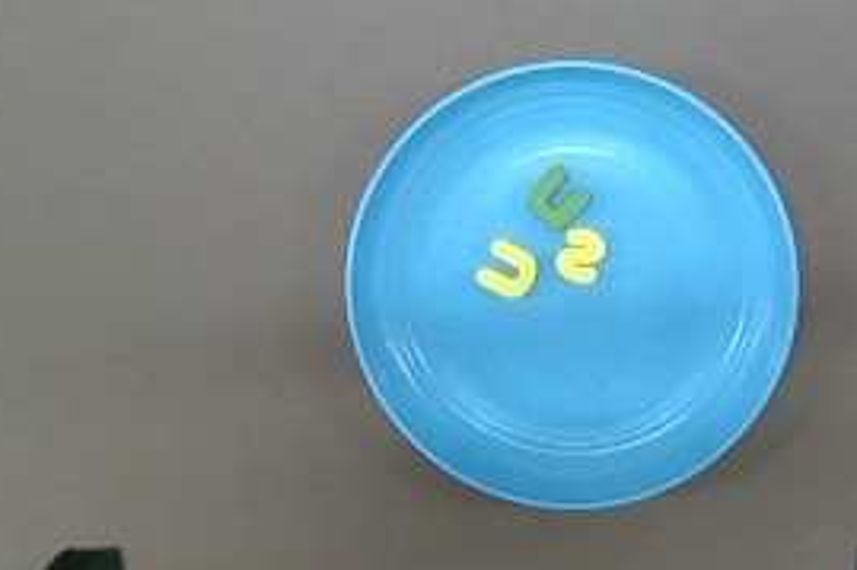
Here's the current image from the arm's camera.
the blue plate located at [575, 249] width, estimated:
19.7 centimetres
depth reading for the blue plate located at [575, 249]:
55.4 centimetres
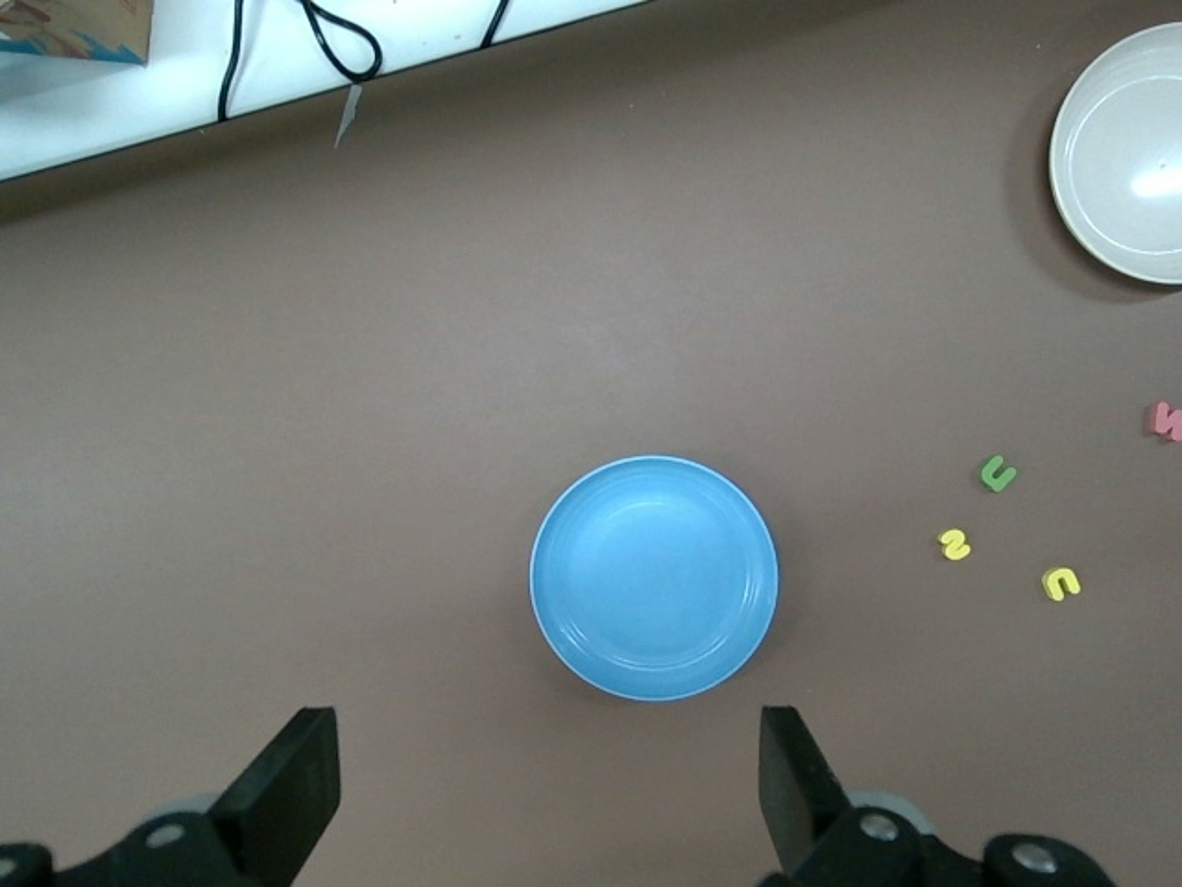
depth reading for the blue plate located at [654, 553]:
58.8 centimetres
